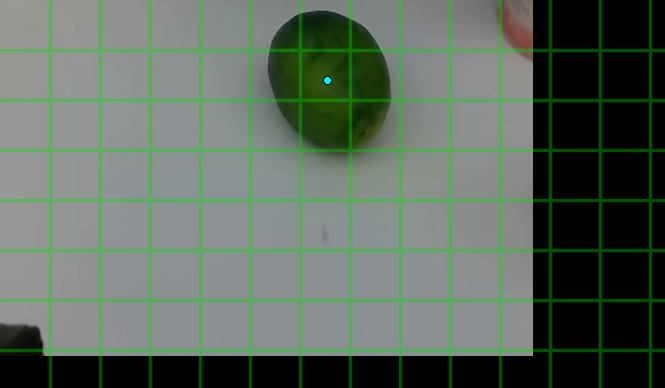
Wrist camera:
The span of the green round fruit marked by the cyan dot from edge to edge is 6.4 centimetres.
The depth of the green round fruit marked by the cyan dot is 42.1 centimetres.
